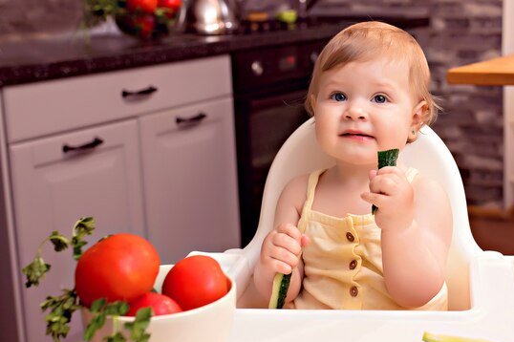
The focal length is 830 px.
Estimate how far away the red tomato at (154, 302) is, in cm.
80.3
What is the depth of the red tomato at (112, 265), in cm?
78.6
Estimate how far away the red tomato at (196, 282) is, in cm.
84.6
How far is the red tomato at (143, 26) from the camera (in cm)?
297.3
